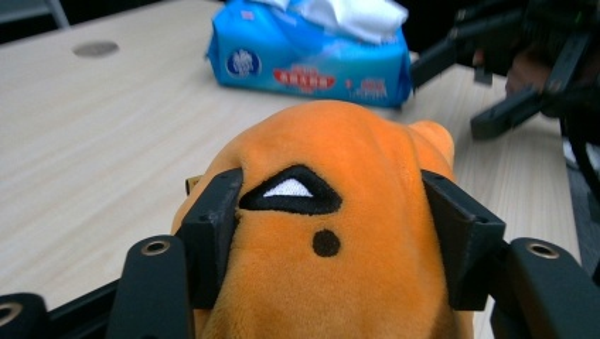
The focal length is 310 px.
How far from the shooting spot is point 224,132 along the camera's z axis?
0.901ft

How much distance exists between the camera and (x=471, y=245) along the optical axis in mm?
72

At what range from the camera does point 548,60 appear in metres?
0.23

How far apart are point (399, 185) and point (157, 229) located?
0.540 ft

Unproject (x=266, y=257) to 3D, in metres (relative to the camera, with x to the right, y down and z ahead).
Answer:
(-0.008, 0.022, 0.076)

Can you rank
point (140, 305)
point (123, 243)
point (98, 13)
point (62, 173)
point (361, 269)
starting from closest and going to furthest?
1. point (140, 305)
2. point (361, 269)
3. point (123, 243)
4. point (62, 173)
5. point (98, 13)

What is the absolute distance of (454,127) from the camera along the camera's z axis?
306mm

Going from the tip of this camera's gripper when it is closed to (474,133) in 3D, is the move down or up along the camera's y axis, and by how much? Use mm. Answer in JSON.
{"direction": "up", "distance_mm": 31}

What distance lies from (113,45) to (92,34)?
50 millimetres

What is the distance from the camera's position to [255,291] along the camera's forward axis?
7.2 cm

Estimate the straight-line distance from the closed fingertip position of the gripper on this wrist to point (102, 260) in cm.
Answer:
14.8

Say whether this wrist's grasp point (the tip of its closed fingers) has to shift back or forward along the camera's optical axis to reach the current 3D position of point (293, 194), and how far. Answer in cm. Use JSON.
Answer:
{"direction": "back", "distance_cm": 2.9}

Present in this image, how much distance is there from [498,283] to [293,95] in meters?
0.28

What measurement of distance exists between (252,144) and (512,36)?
237 millimetres

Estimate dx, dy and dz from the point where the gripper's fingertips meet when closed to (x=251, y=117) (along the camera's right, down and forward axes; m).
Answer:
(-0.056, -0.057, 0.180)

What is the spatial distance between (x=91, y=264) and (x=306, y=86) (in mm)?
231

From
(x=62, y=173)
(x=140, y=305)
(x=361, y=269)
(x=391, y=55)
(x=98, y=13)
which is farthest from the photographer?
(x=98, y=13)

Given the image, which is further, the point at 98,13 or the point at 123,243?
the point at 98,13

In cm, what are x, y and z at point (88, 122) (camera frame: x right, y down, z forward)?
(-18.8, -4.2, 27.1)

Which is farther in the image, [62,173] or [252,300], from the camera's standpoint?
[62,173]

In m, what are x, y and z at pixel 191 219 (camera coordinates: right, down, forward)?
(-0.025, 0.012, 0.071)

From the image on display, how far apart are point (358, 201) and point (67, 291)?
17.3 centimetres

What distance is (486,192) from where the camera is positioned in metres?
0.24

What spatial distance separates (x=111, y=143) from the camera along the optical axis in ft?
0.83

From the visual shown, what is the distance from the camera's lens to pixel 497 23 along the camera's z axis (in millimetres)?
226

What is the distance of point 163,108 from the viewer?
295 mm

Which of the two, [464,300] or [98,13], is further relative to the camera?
[98,13]
